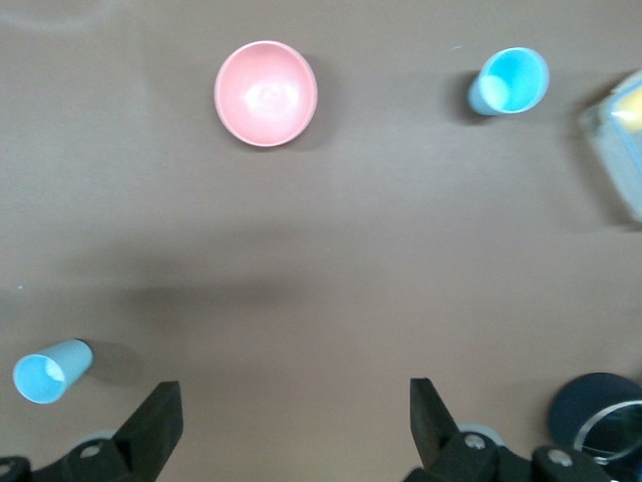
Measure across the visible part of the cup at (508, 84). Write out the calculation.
Actual span ≈ 8.1 cm
Edges: (505, 49), (511, 112)
Apparent span = √((511 - 505)² + (112 - 49)²) = 63 px
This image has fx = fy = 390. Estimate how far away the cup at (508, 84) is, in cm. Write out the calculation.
Depth = focal length × actual span / apparent span = 390 × 8.1 / 63 = 50.1 cm
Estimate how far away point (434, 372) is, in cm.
61.4
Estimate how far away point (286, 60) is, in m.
0.52
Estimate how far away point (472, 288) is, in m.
0.59
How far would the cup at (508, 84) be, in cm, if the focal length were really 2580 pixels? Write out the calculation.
Depth = focal length × actual span / apparent span = 2580 × 8.1 / 63 = 331.7 cm
